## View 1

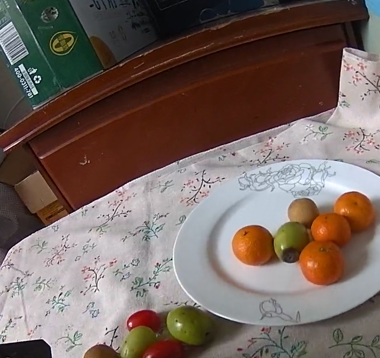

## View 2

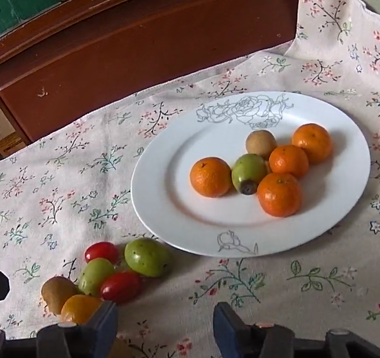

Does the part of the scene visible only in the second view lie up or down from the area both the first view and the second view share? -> down
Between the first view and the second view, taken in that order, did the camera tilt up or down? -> down
